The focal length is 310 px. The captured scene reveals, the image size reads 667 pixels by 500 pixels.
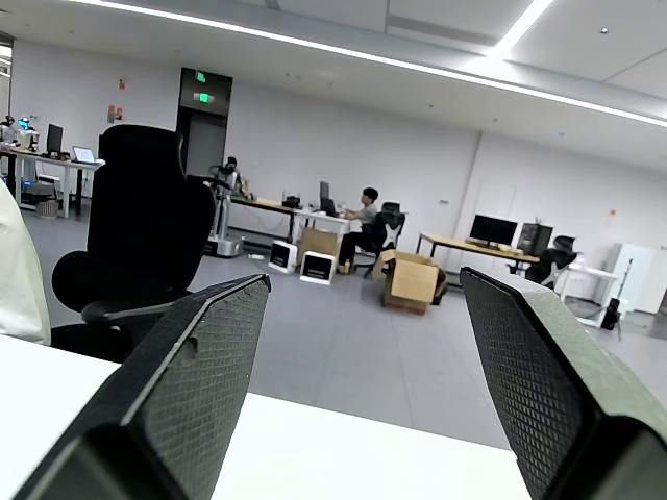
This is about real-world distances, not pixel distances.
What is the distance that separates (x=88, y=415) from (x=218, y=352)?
2.5 cm

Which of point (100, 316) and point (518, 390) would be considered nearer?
point (518, 390)

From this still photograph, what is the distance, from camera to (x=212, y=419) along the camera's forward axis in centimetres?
6.7

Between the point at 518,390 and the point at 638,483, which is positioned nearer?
the point at 638,483

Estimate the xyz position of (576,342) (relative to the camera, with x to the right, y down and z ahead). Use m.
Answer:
(0.043, 0.014, 0.059)

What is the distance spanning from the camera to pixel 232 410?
0.252 ft

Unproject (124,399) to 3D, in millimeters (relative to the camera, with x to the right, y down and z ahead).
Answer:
(-34, 21, 49)

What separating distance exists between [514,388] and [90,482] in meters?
0.078

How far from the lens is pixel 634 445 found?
0.151 feet

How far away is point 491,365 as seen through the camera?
0.079 metres

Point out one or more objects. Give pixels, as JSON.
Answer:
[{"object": "black office chair", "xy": [146, 239]}]

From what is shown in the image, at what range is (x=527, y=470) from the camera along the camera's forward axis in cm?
6.5

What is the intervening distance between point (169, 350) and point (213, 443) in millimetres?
25

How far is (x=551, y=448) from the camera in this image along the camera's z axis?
0.190 feet

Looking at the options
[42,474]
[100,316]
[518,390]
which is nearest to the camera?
[42,474]

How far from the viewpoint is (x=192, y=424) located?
0.197 ft

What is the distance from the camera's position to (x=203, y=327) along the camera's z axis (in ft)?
0.211
